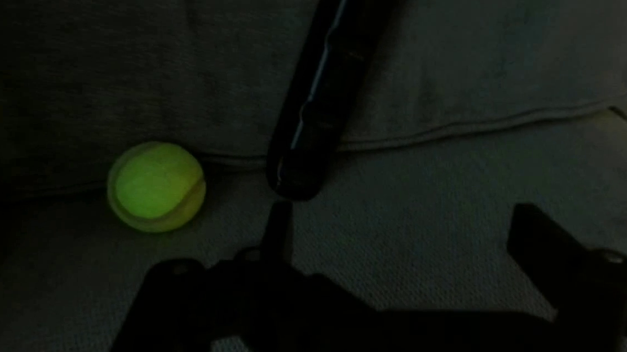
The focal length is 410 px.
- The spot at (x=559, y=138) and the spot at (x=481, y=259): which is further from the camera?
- the spot at (x=559, y=138)
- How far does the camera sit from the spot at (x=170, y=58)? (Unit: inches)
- 10.3in
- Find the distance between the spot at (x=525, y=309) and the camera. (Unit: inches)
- 8.8in
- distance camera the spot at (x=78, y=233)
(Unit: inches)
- 11.3in
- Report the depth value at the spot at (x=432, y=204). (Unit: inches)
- 11.3in
